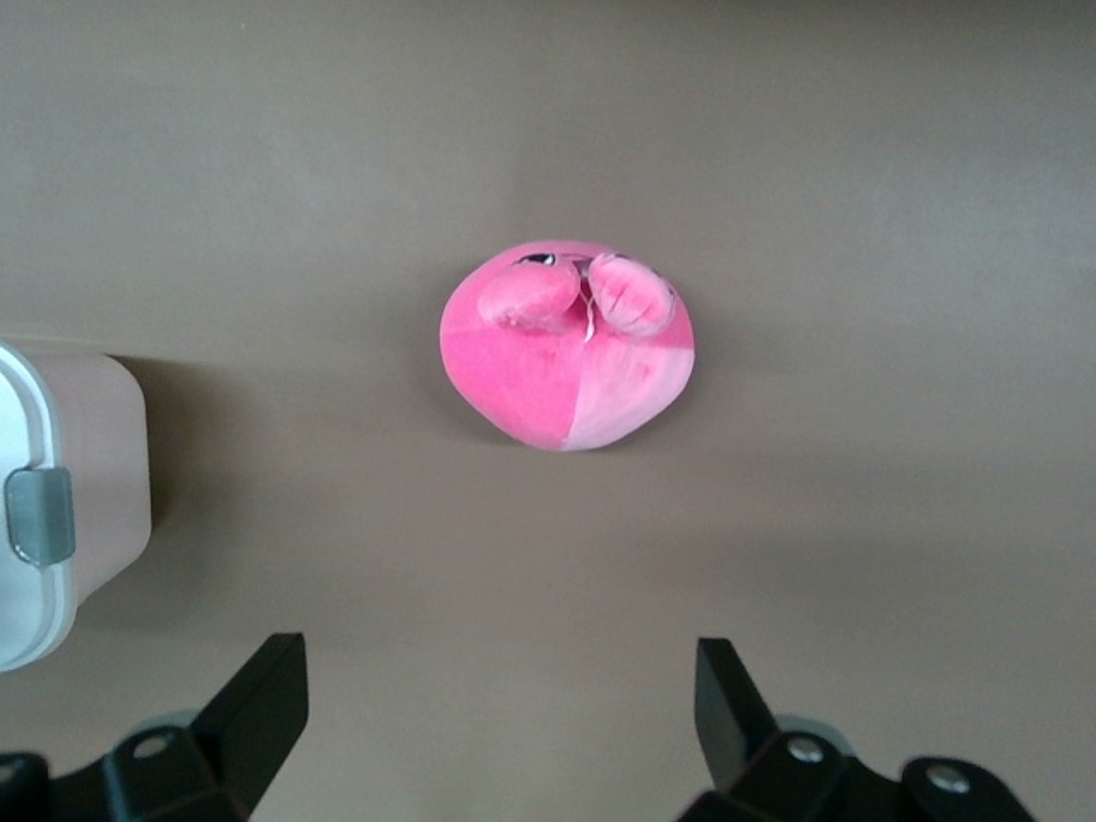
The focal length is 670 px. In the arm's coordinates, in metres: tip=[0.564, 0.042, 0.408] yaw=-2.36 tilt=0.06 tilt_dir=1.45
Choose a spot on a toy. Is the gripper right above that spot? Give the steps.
Toy: at (565, 338)
Going straight down, the gripper lands at: (551, 437)
Offset right in the image: about 0.010 m
Offset up in the image: about 0.069 m
Image right, in the arm's axes = (cos(yaw), sin(yaw)) = (cos(-2.36), sin(-2.36)) = (-0.710, -0.704)
Image up, in the arm's axes = (-sin(yaw), cos(yaw)) = (0.704, -0.710)
Move = offset right * image right + offset up * image up = 0.010 * (-0.710, -0.704) + 0.069 * (0.704, -0.710) = (0.041, -0.056) m
Goal = tip + move = (0.564, 0.042) + (0.041, -0.056) = (0.605, -0.014) m
Distance to move = sqrt(0.041^2 + (-0.056)^2) = 0.069 m
Lined up (within 0.02 m)? 0.069 >= 0.02, so no
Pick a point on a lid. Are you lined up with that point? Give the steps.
Lid: at (36, 500)
Going straight down, the gripper lands at: (551, 437)
Offset right in the image: about -0.341 m
Offset up in the image: about -0.036 m
Image right, in the arm's axes = (cos(yaw), sin(yaw)) = (cos(-2.36), sin(-2.36)) = (-0.710, -0.704)
Image up, in the arm's axes = (-sin(yaw), cos(yaw)) = (0.704, -0.710)
Move = offset right * image right + offset up * image up = -0.341 * (-0.710, -0.704) + (-0.036) * (0.704, -0.710) = (0.217, 0.266) m
Goal = tip + move = (0.564, 0.042) + (0.217, 0.266) = (0.781, 0.308) m
Distance to move = sqrt(0.217^2 + 0.266^2) = 0.343 m
Lined up (within 0.02 m)? 0.343 >= 0.02, so no
